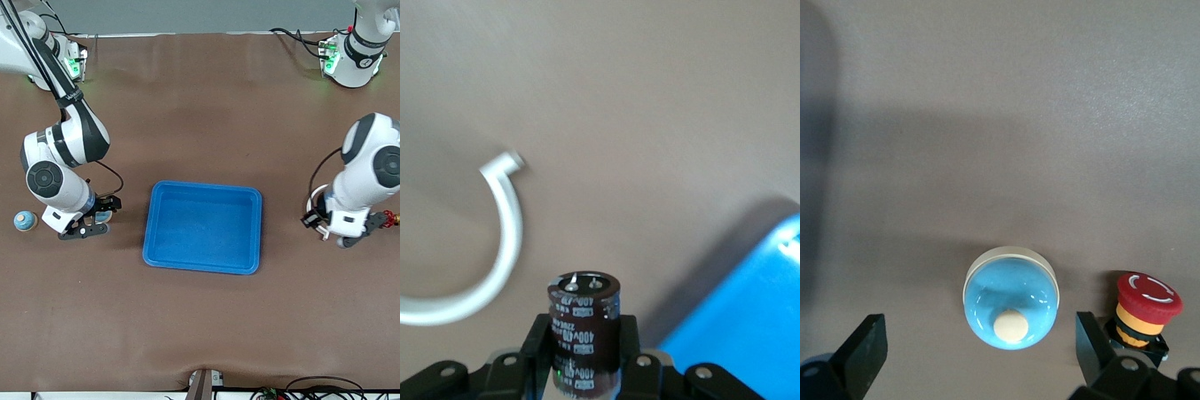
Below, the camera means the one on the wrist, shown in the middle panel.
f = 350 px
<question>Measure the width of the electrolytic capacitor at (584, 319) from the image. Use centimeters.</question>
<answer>2.7 cm, roughly.</answer>
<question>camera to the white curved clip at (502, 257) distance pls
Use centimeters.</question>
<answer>Somewhere near 27.2 cm.</answer>
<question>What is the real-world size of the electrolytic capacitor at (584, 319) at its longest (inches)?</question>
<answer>Approximately 2.0 in.</answer>
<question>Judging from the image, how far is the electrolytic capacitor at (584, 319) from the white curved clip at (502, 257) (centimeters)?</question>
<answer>16.0 cm or so.</answer>
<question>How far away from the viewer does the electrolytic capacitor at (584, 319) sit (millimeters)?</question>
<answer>It's about 130 mm away.</answer>
